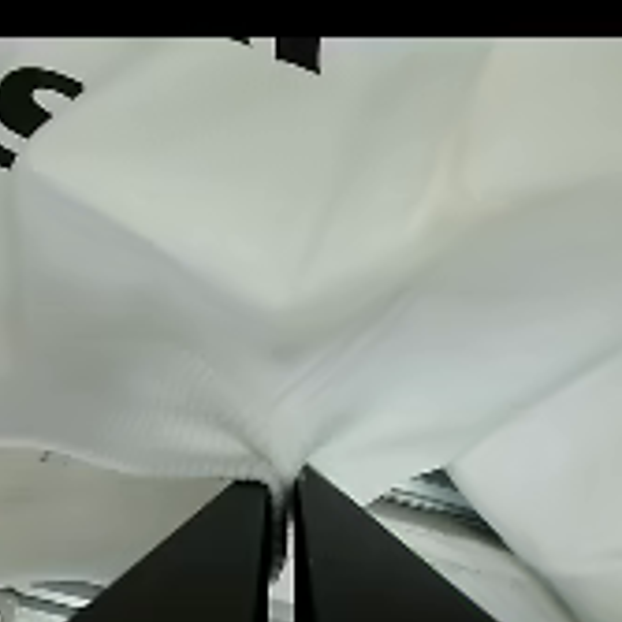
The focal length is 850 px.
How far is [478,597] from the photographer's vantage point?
43.6cm

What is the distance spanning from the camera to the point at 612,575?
41.9 cm

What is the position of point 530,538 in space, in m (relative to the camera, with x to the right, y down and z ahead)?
(0.108, 0.111, 0.414)

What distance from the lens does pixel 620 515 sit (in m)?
0.412

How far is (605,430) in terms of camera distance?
15.81 inches

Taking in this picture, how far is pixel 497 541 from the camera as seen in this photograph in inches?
16.90

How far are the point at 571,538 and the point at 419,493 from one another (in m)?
0.077

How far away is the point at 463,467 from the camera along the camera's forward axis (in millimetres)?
405

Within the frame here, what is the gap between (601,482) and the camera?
408mm

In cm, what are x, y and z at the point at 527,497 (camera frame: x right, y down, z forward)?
(10.4, 9.0, 40.9)

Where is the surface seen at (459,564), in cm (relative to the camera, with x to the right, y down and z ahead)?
(7.7, 13.0, 43.2)

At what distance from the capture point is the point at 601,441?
1.321 ft

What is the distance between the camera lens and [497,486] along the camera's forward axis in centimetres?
40.7
